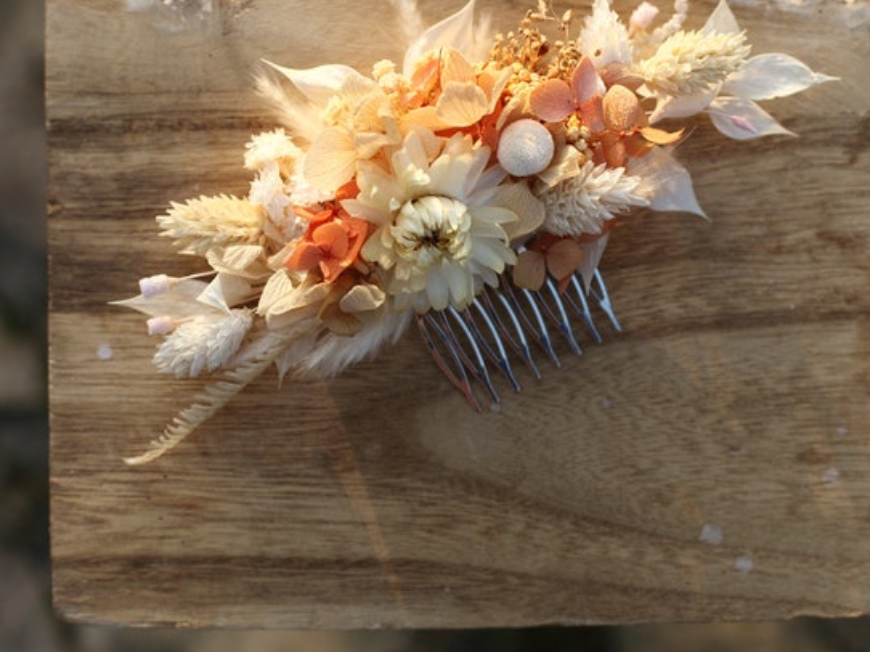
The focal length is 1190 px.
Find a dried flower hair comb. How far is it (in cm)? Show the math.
Location: (451, 196)
Edges: (158, 350), (788, 57)
Size in the image = √((788 − 158)² + (350 − 57)²) = 695 px
Physical size ≈ 14.6 cm
Depth = focal length × physical size / size in the image = 1190 × 14.6 / 695 = 25.0 cm
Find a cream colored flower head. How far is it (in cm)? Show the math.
Location: (435, 220)
Edges: (426, 130), (445, 307)
Size in the image = √((445 − 426)² + (307 − 130)²) = 178 px
Physical size ≈ 3.5 cm
Depth = focal length × physical size / size in the image = 1190 × 3.5 / 178 = 23.4 cm
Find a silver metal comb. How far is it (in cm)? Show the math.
Location: (512, 331)
Edges: (434, 358), (610, 297)
Size in the image = √((610 − 434)² + (358 − 297)²) = 186 px
Physical size ≈ 4.3 cm
Depth = focal length × physical size / size in the image = 1190 × 4.3 / 186 = 27.5 cm
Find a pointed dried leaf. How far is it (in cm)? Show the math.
Location: (771, 77)
Edges: (723, 84), (833, 77)
Size in the image = √((833 − 723)² + (84 − 77)²) = 110 px
Physical size ≈ 2.4 cm
Depth = focal length × physical size / size in the image = 1190 × 2.4 / 110 = 26.0 cm
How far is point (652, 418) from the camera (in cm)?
27.3
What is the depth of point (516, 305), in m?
0.272
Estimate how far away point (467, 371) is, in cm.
27.4
